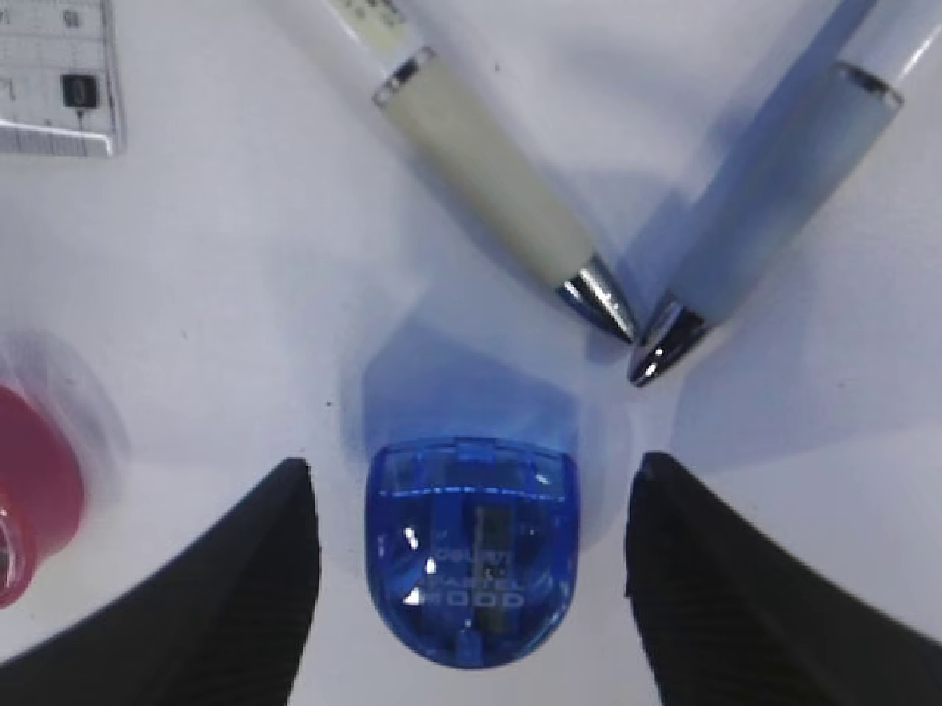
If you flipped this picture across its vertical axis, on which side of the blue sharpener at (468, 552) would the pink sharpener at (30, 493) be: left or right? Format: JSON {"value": "right"}
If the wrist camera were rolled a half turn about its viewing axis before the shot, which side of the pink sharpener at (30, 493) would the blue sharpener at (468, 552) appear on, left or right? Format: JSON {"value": "left"}
